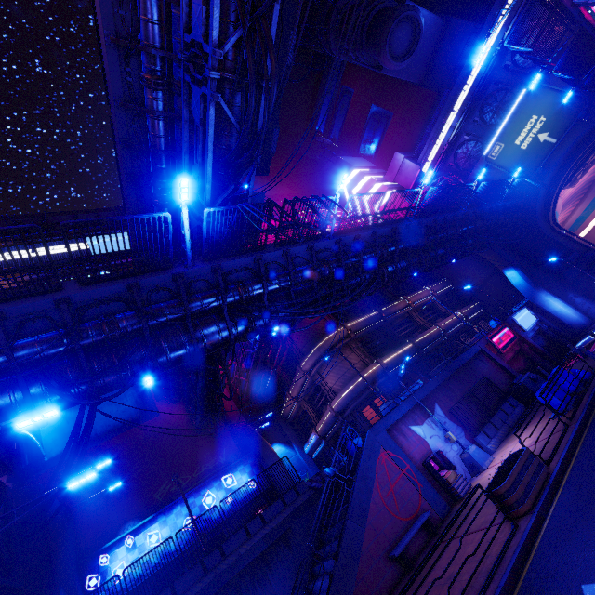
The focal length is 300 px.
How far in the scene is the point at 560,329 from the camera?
89.1 ft

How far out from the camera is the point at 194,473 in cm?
2394

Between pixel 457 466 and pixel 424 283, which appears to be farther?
pixel 424 283

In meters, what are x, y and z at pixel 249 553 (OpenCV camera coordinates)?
(-2.53, 13.51, 15.70)

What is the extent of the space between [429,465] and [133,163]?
1983 centimetres

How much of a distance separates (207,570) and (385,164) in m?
58.1

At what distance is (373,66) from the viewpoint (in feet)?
137

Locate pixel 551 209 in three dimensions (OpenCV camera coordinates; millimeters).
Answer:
(29273, -10114, 34250)

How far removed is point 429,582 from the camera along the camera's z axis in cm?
937

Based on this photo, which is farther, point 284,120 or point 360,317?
point 284,120

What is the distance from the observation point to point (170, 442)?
82.6 ft

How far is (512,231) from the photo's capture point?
29125 mm

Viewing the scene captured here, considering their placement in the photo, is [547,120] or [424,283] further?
[424,283]

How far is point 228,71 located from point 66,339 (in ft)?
32.4

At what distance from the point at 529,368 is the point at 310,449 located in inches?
842

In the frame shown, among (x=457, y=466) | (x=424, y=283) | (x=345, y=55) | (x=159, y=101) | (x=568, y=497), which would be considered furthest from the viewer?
(x=345, y=55)

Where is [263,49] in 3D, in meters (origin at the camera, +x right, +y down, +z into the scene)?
(-0.94, -6.84, 8.22)

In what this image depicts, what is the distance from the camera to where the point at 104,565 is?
18594mm

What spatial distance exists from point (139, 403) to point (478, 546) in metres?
27.4

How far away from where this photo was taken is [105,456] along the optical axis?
23.4 meters

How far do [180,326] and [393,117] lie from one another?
178 feet

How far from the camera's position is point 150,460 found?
23.8 meters

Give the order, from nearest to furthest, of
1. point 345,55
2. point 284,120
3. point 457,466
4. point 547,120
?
point 457,466 < point 547,120 < point 345,55 < point 284,120
